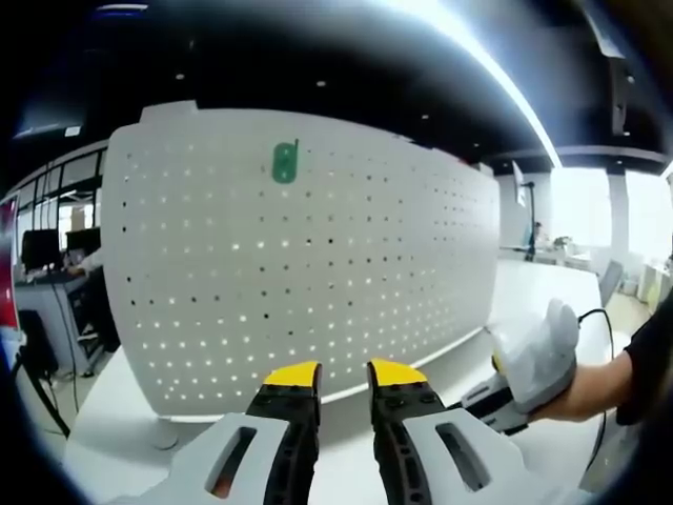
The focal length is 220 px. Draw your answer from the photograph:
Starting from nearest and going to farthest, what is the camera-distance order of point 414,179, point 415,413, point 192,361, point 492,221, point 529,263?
point 415,413 < point 192,361 < point 414,179 < point 492,221 < point 529,263

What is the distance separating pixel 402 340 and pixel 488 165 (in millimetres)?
5412

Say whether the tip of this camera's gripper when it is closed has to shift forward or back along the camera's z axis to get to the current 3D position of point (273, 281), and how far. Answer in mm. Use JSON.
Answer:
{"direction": "forward", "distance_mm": 102}

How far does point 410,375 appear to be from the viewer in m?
0.086

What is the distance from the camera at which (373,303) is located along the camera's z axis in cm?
29.0

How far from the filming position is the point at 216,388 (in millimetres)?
206

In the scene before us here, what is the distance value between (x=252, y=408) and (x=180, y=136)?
241 mm

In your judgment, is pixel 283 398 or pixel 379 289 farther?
pixel 379 289

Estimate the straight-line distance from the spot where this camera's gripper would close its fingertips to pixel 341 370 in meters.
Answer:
0.191

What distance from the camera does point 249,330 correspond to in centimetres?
22.0

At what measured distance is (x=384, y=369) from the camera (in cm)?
9.2

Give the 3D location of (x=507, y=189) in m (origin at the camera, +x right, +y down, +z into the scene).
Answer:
(3.905, -1.582, 4.006)

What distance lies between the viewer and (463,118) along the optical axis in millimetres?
2516

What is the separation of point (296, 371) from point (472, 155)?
4.935 metres

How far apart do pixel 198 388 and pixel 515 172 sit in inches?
89.13

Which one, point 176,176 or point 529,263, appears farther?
point 529,263

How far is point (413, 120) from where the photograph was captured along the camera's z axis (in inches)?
106.84

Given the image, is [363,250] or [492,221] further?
[492,221]

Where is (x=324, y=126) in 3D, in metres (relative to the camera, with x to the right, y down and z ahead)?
(-0.019, -0.151, 0.227)

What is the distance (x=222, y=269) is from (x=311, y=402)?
174mm

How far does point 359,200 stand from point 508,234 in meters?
5.347

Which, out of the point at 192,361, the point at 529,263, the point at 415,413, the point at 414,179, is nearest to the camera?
the point at 415,413

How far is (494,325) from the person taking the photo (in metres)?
0.467

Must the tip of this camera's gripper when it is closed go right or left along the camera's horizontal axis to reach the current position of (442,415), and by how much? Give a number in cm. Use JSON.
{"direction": "right", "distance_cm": 3.6}

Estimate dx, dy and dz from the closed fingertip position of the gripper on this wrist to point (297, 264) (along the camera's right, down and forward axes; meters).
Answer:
(-0.045, -0.043, 0.112)

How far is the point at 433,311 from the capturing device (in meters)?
0.353

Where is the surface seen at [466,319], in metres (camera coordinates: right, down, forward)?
(0.270, 0.134, 0.415)
